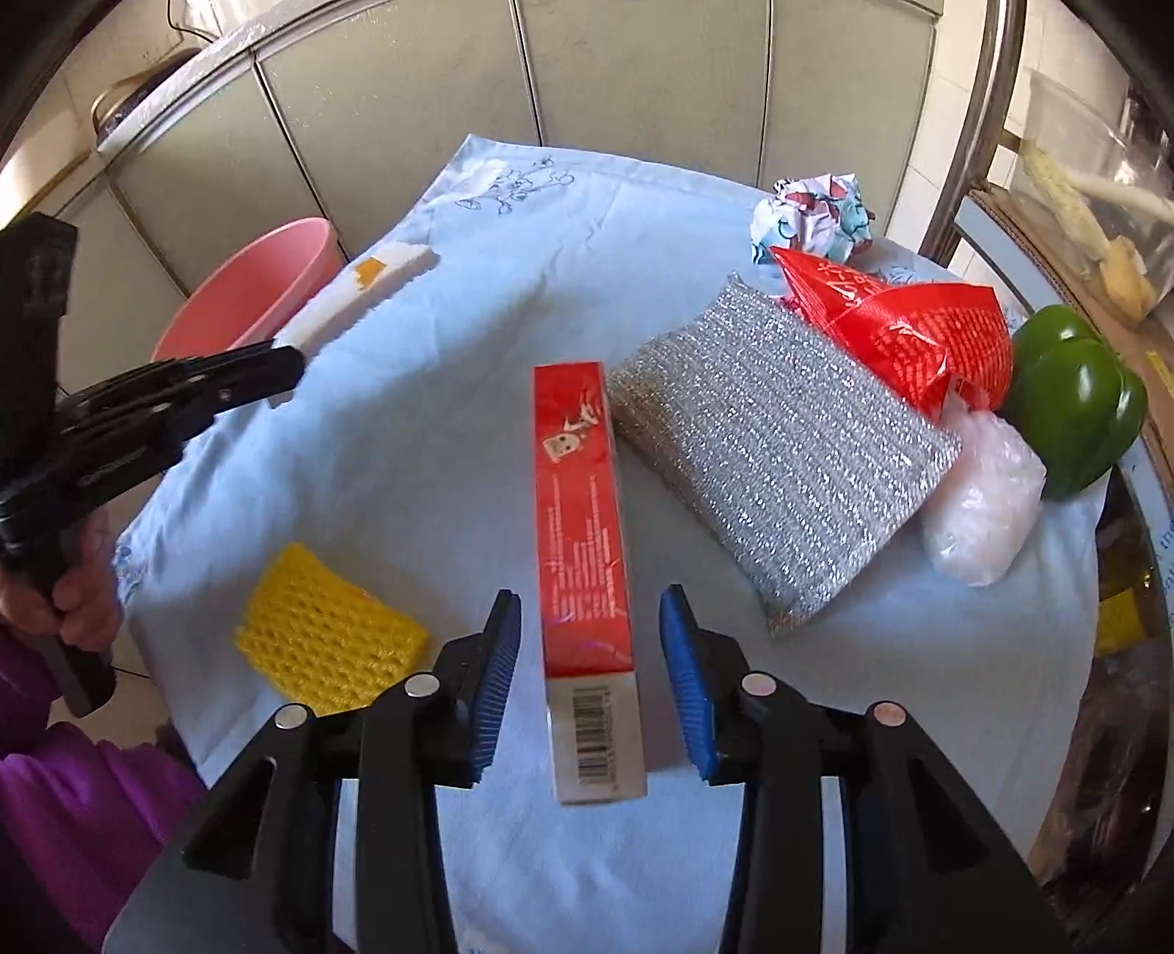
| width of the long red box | 0.9 inches |
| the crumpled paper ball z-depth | 7.0 inches |
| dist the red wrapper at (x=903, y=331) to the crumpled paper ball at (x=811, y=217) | 4.3 inches |
